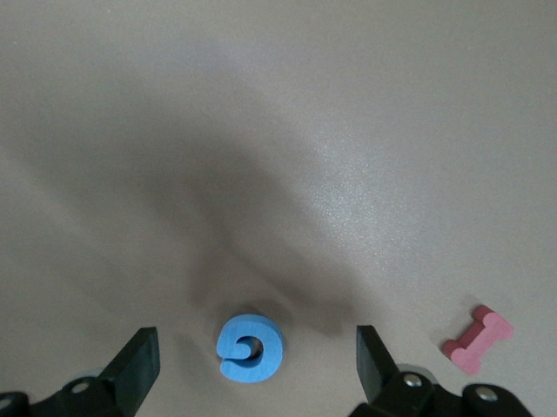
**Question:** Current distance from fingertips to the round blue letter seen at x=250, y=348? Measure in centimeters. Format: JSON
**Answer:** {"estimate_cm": 0.9}

